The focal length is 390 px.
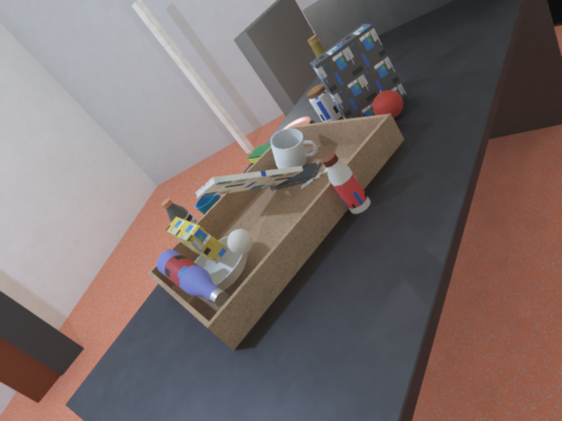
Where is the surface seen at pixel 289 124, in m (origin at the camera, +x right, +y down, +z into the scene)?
(0.030, -0.310, 1.418)

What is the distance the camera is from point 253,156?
4.455 feet

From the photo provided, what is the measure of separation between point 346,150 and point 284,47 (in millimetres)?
1620

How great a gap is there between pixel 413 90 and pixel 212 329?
820mm

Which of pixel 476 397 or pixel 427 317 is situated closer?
pixel 427 317

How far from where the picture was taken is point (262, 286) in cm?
74.2

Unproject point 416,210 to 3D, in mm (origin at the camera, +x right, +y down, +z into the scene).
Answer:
(246, 1, 711)

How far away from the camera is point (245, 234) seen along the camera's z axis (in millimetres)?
829

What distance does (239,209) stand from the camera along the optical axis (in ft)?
3.730

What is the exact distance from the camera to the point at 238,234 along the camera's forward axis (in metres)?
0.825

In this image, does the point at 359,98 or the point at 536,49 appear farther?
the point at 536,49

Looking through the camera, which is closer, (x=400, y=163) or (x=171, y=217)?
(x=400, y=163)

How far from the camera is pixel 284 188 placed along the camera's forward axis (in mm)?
1089

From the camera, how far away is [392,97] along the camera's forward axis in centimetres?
97.9

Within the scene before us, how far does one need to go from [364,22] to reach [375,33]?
72.4cm

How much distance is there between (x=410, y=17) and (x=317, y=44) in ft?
1.863

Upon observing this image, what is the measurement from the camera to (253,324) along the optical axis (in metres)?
0.740
